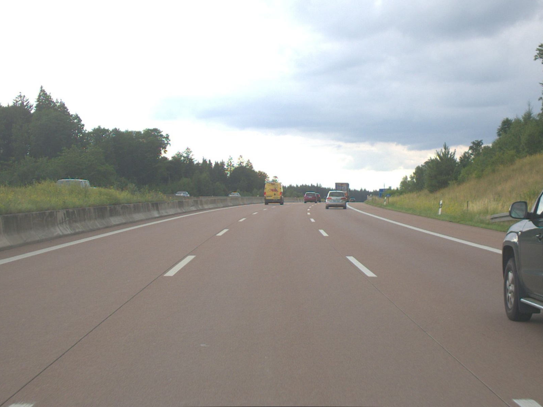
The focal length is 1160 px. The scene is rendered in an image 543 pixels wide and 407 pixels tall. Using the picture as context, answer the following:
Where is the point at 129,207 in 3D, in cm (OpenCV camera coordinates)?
(-598, 18, 4883)

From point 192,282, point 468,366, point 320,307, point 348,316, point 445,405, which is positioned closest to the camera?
point 445,405

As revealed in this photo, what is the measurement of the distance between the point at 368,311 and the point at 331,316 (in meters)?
0.82

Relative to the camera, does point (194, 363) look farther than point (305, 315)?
No

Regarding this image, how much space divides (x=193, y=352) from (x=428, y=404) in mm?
3098

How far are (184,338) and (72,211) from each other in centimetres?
2528

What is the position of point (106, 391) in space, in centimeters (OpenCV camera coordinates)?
(-122, 138, 858)

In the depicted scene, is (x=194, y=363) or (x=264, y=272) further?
(x=264, y=272)

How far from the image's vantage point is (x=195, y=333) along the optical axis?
39.9ft

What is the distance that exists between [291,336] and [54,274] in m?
8.90

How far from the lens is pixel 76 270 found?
20.8 m

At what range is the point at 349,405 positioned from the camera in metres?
8.21

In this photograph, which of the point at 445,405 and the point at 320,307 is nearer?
the point at 445,405

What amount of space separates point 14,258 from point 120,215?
22066 millimetres

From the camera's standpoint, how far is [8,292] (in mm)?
16508

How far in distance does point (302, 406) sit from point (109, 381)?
1.79 meters

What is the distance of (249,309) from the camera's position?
47.6ft

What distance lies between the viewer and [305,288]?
57.8ft

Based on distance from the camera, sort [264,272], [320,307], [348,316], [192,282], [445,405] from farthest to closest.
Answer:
1. [264,272]
2. [192,282]
3. [320,307]
4. [348,316]
5. [445,405]

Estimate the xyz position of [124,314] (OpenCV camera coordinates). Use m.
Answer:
(-1.75, 1.31, 13.85)

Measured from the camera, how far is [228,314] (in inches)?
551

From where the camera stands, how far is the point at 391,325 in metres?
13.0

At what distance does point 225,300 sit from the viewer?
15.6 m
